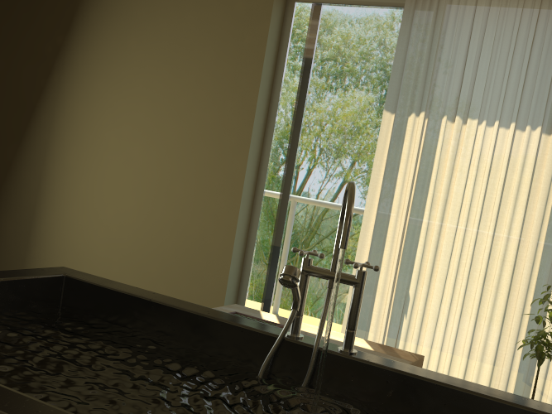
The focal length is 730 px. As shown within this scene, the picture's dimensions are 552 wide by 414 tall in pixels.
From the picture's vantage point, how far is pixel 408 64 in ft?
13.6

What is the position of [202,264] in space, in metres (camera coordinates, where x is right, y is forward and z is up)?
(-0.48, 4.78, -0.38)

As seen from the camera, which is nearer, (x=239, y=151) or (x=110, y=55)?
(x=239, y=151)

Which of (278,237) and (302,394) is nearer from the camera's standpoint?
(302,394)

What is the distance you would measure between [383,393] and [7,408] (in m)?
1.01

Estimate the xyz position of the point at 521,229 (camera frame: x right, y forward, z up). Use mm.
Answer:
(1282, 3828, -119)

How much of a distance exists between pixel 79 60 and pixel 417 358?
3268 mm

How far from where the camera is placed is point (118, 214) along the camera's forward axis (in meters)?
5.11

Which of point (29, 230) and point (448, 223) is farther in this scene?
point (29, 230)

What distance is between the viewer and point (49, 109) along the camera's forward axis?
5.42 meters

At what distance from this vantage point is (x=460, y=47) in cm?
401

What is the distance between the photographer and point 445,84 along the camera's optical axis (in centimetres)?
405

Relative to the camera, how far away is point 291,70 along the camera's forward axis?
4709 millimetres

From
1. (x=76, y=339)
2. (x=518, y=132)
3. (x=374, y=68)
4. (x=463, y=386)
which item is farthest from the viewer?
(x=374, y=68)

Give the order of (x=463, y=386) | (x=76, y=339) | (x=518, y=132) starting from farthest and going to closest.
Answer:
(x=518, y=132) → (x=76, y=339) → (x=463, y=386)

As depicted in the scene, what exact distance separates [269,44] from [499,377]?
7.88 feet

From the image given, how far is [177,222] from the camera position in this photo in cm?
488

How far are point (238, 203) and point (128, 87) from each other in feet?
3.91

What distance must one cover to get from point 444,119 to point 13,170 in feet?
10.8

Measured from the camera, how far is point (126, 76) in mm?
5101

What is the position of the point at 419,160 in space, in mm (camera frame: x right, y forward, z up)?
(795, 4091, 259)

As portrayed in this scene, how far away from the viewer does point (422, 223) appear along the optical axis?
4.08 meters

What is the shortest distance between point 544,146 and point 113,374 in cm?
276
